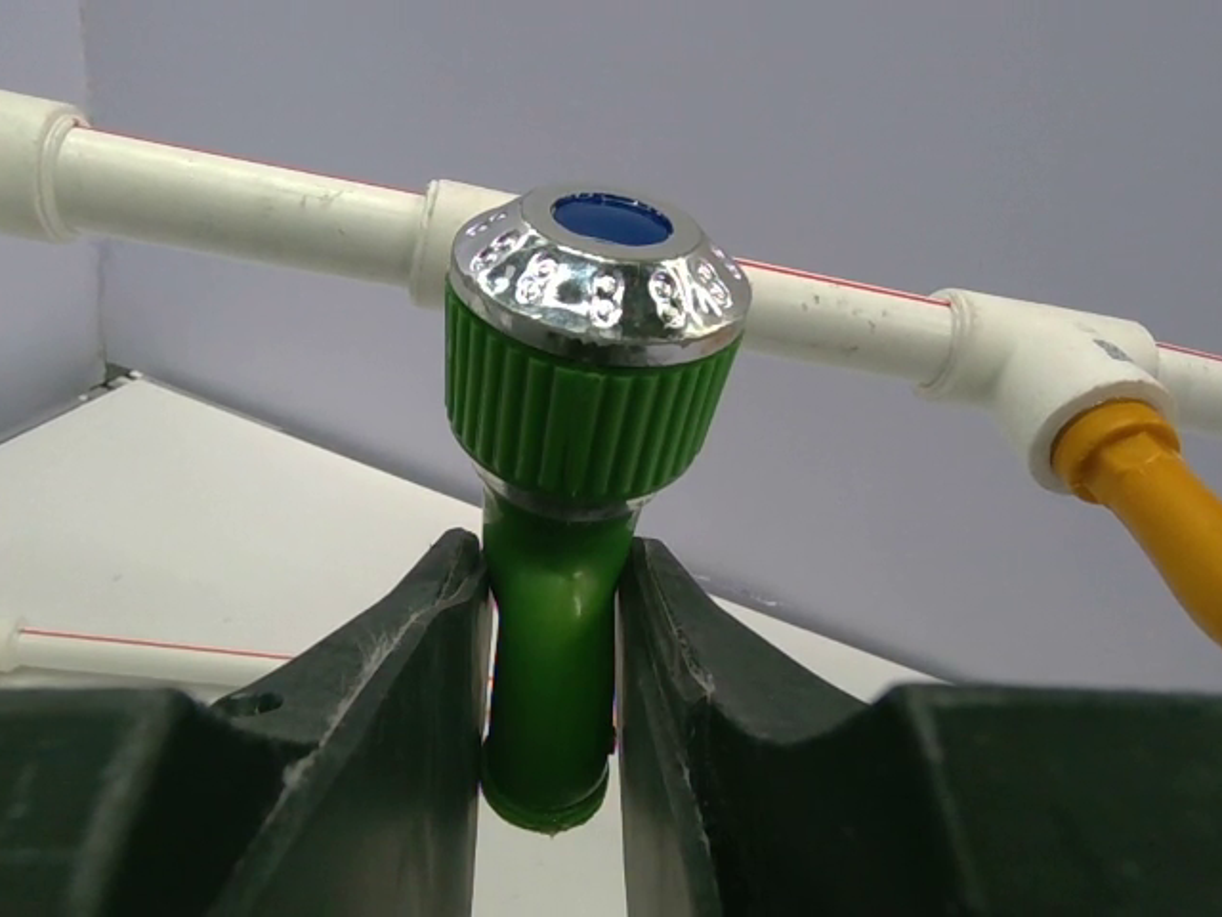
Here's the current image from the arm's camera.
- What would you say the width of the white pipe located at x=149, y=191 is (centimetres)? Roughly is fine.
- 2 centimetres
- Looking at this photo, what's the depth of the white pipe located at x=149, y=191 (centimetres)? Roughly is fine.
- 19 centimetres
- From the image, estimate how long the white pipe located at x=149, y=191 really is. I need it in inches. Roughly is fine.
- 3 inches
